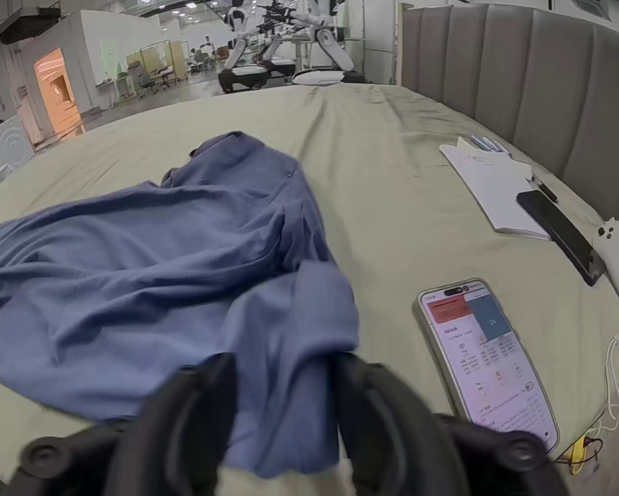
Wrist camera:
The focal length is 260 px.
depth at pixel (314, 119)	19.6 inches
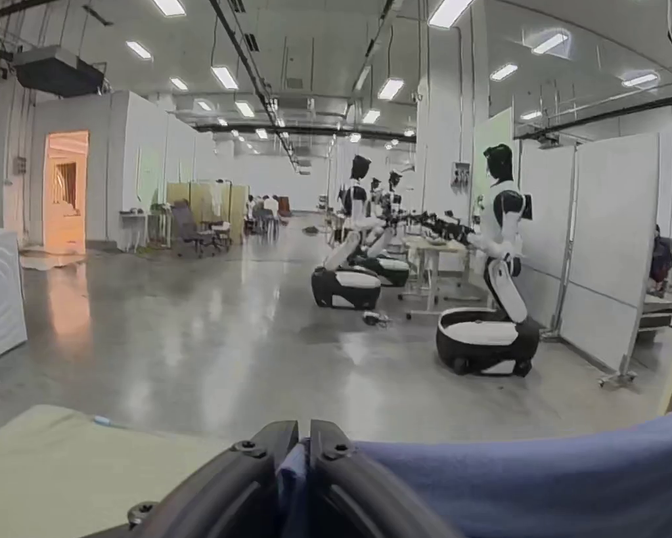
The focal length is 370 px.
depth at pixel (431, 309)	155.9 inches
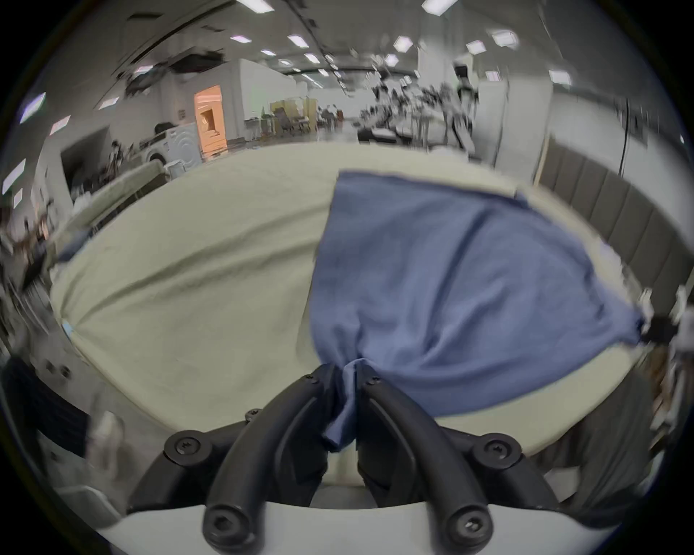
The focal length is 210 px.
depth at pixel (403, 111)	142.0 inches
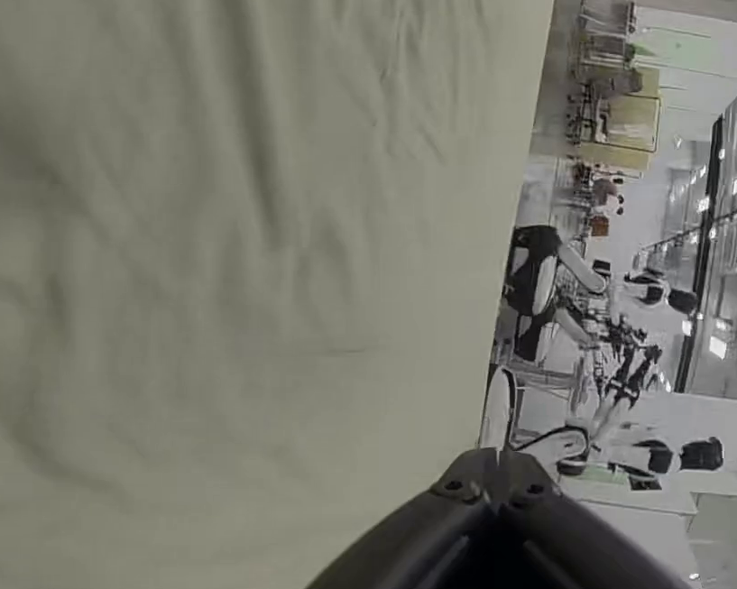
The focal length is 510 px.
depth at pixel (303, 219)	12.3 inches
